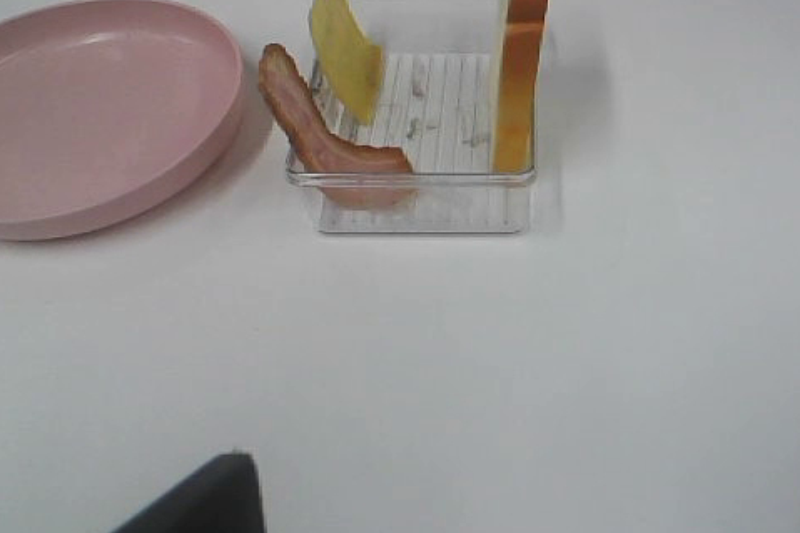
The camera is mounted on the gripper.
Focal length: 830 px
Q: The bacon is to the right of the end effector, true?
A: No
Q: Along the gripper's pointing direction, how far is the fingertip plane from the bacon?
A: 34.9 cm
